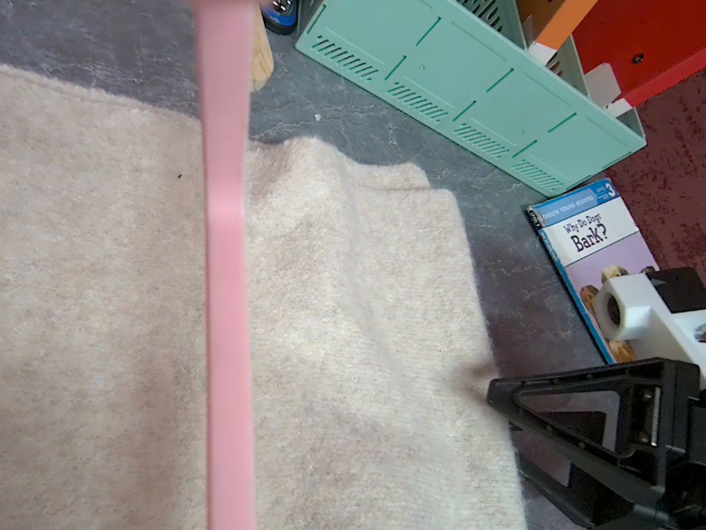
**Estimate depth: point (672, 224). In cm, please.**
Maybe 70.2 centimeters.

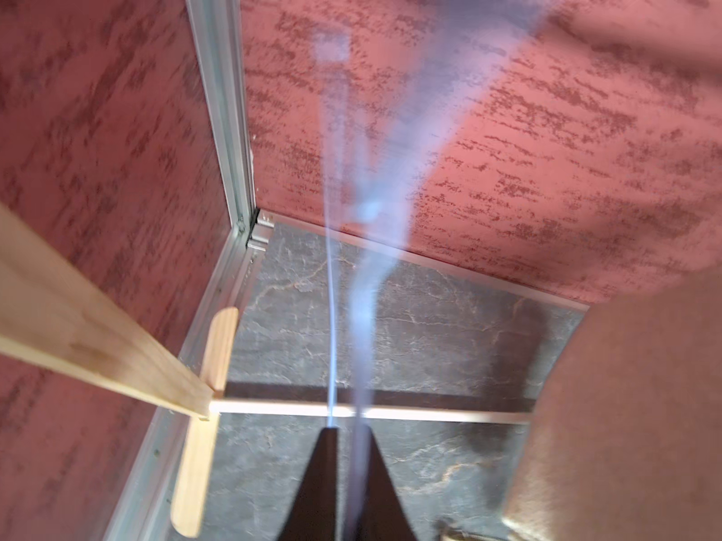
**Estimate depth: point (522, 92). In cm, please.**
Maybe 29.3 centimeters.

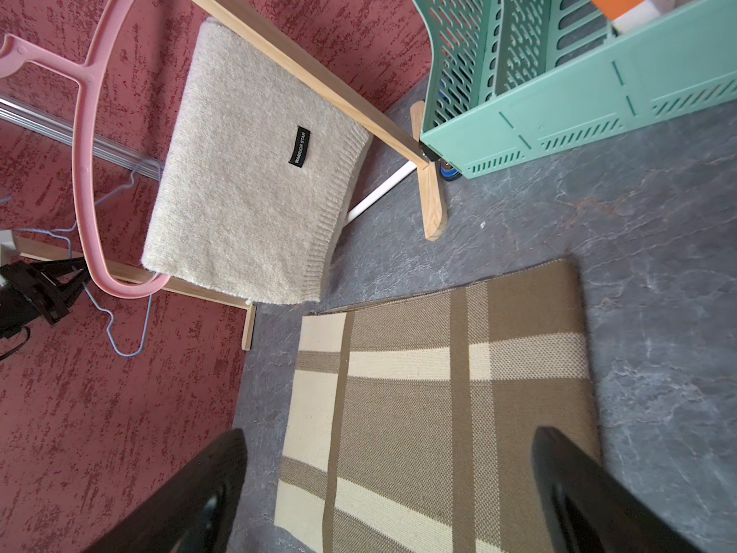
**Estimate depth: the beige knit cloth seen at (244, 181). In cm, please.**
Maybe 39.7 centimeters.

